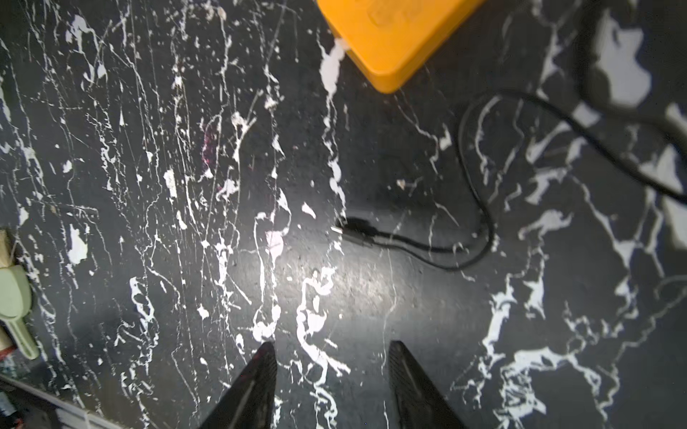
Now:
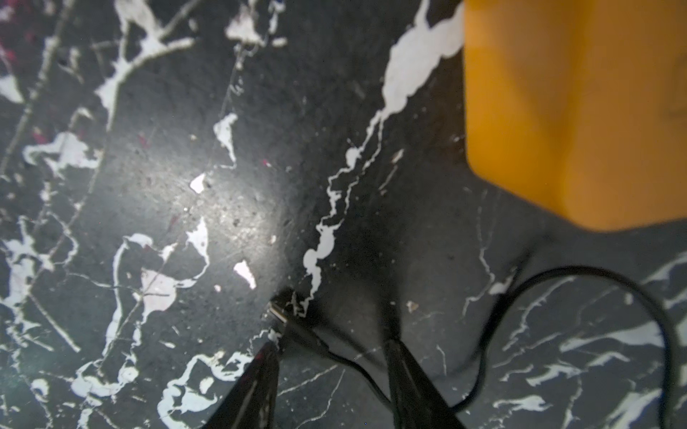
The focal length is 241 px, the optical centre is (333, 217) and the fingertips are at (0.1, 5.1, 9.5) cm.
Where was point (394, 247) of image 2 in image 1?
[369, 153]
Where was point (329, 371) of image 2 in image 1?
[380, 258]
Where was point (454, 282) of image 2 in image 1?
[415, 153]
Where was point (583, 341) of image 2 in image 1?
[541, 145]
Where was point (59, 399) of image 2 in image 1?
[249, 348]
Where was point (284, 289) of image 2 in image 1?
[329, 209]
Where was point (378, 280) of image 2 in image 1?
[372, 177]
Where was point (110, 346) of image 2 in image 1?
[263, 293]
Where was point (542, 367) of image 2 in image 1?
[529, 183]
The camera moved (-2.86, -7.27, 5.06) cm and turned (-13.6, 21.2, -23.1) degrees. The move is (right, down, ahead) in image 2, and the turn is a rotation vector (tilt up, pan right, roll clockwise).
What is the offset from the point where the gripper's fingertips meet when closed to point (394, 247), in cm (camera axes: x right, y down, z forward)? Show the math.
In image 1: (369, 153)
Lens distortion: small
Corrected for the turn = (369, 153) rotated by (13.6, -21.2, 23.1) degrees = (317, 91)
Shift in y = 91 − 247 = -156 px
Pixels from centre = 91 − 217 = -126 px
Depth = (focal length × move down − pixels from centre × move ahead) ÷ shift = (241 × (-7.27) − (-126) × 5.06) ÷ (-156) = (-1752.07 − (-637.56)) ÷ (-156) = -1114.51 ÷ (-156) = 7.1 cm
Right of the camera = (x − centre x) × depth ÷ focal length = (394 − 333) × 7.1 ÷ 241 = 1.8 cm
Down from the camera = (y − centre y) × depth ÷ focal length = (247 − 217) × 7.1 ÷ 241 = 0.9 cm
From the fingertips = (right, down, depth) − fingertips = (1.8, 0.9, 7.1) − (0.1, 5.1, 9.5) = (1.7, -4.2, -2.4) cm
If I closed now, would that point be between the fingertips? no
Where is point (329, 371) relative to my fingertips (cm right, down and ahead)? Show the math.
In image 1: (380, 258)
Lens distortion: small
Corrected for the turn = (380, 258) rotated by (13.6, -21.2, 23.1) degrees = (284, 198)
Shift in y = 198 − 371 = -173 px
Pixels from centre = 198 − 217 = -19 px
Depth = (focal length × move down − pixels from centre × move ahead) ÷ shift = (241 × (-7.27) − (-19) × 5.06) ÷ (-173) = (-1752.07 − (-96.14)) ÷ (-173) = -1655.93 ÷ (-173) = 9.6 cm
Right of the camera ≈ -0.2 cm
Down from the camera ≈ 5.7 cm
From the fingertips = (right, down, depth) − fingertips = (-0.2, 5.7, 9.6) − (0.1, 5.1, 9.5) = (-0.3, 0.6, 0.1) cm
If I closed now, would that point be between the fingertips? yes
